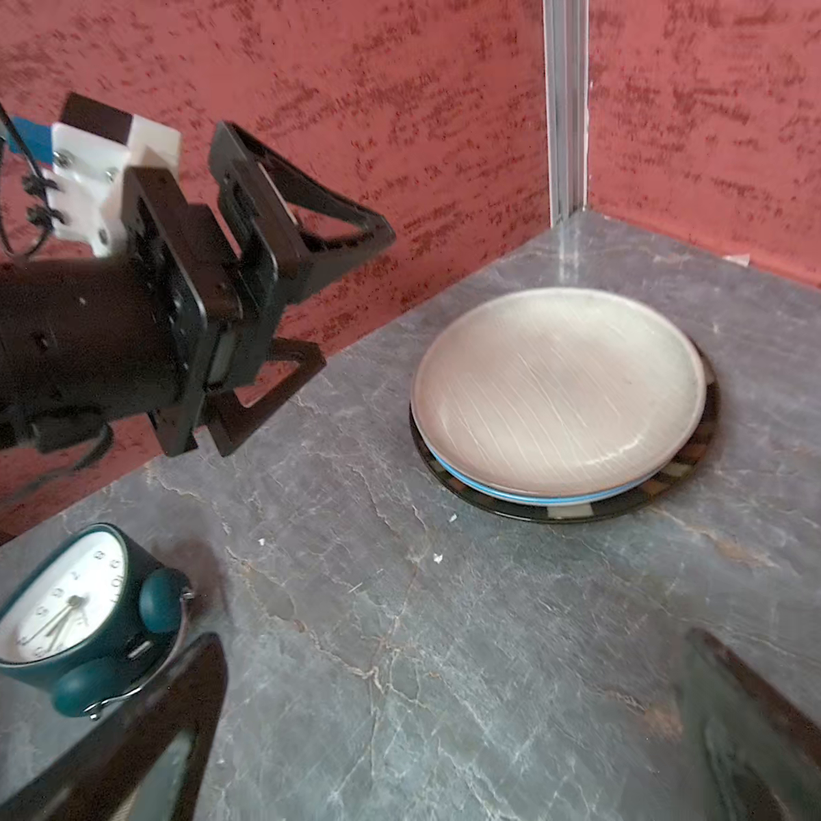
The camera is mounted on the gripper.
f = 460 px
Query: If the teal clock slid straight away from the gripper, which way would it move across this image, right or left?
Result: left
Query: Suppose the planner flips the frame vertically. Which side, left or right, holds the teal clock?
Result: left
